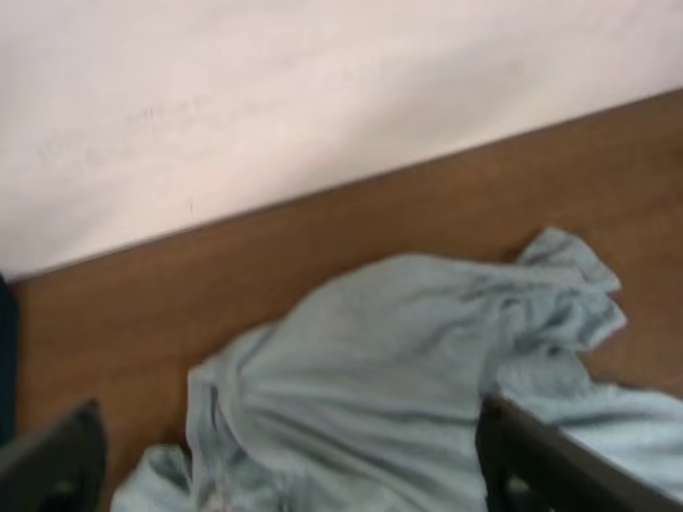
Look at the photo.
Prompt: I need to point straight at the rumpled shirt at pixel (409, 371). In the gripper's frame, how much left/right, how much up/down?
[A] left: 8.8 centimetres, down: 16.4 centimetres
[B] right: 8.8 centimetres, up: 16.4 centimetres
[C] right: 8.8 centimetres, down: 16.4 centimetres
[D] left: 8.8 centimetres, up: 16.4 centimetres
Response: [C]

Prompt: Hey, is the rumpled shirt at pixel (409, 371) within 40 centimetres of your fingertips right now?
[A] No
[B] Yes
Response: [B]

